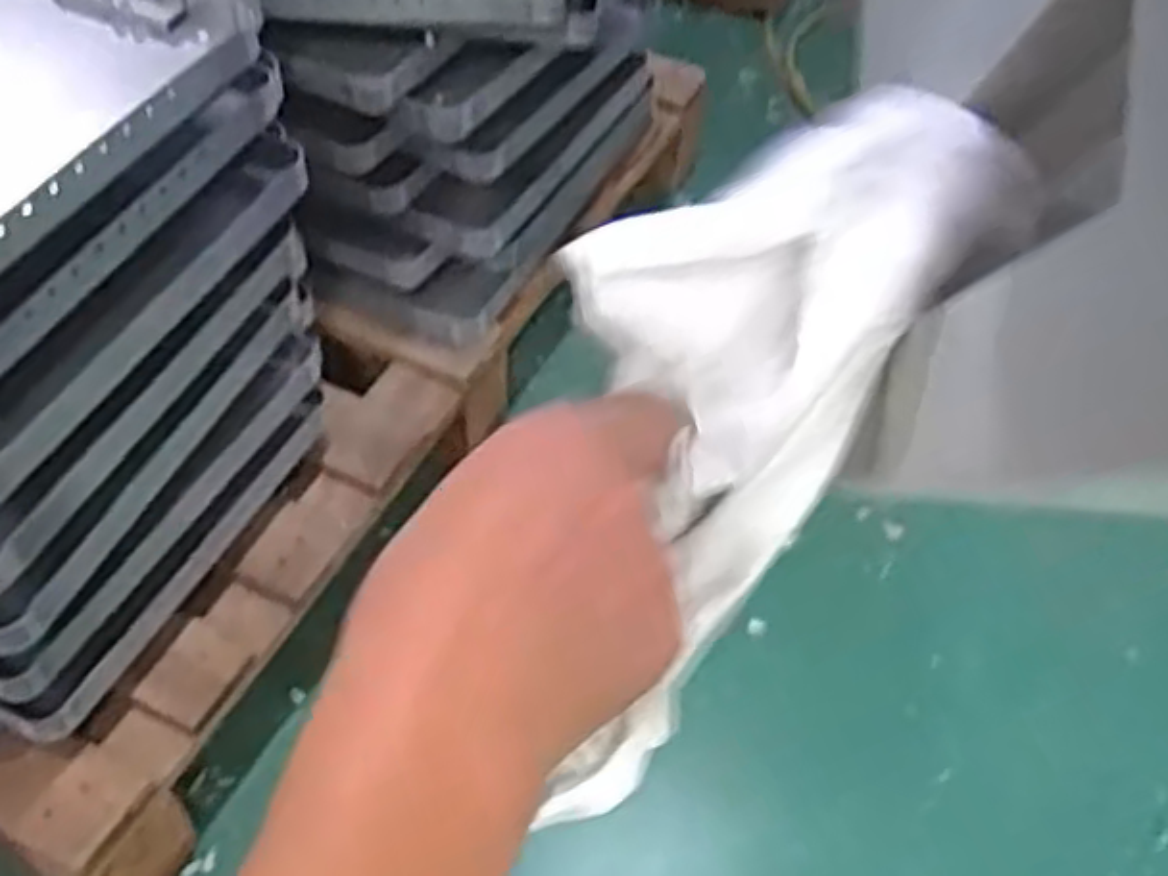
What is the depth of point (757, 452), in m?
0.287
